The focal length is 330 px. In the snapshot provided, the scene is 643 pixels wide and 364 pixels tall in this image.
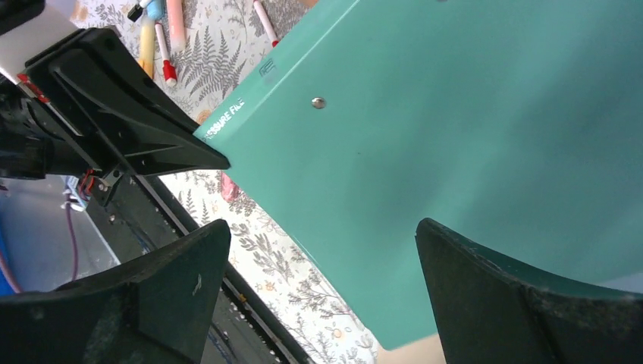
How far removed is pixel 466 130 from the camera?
0.678ft

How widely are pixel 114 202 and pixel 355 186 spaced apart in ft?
1.574

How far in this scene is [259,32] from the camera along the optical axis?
412 millimetres

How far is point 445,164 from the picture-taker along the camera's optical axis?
8.62 inches

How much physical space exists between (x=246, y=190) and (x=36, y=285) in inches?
26.42

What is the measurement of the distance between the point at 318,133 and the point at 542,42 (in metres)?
0.137

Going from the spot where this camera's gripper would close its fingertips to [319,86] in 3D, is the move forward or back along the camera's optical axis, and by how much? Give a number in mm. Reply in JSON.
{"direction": "forward", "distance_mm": 52}

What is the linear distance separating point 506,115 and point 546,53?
0.124 ft

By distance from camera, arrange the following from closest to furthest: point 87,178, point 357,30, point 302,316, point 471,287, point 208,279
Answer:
point 471,287 < point 208,279 < point 357,30 < point 302,316 < point 87,178

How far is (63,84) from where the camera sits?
205 millimetres

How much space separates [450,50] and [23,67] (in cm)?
25.9

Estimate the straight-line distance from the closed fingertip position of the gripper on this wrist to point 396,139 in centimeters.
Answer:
9.4

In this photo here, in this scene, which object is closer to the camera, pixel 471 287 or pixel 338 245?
pixel 471 287

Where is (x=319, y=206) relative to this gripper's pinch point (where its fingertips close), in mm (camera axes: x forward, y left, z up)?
(100, 3, 3)

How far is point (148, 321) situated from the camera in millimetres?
82

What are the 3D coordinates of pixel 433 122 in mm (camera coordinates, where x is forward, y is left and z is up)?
(206, -68, 40)

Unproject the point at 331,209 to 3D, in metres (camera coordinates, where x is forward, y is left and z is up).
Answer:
(0.248, -0.005, -0.018)

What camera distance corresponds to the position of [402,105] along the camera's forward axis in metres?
0.202

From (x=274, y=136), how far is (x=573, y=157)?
0.632ft

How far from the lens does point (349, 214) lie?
0.808 ft

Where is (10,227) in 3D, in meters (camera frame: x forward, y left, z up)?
(0.719, 0.696, -0.091)

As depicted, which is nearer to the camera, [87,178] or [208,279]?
[208,279]

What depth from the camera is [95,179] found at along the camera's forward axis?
1.844 feet

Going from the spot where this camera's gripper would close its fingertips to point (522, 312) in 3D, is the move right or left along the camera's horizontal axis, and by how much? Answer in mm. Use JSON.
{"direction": "right", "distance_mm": 43}

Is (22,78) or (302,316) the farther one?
(302,316)

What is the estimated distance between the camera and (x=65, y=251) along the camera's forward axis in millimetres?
603

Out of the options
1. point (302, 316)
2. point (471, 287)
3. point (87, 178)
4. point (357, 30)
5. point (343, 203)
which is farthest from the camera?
point (87, 178)
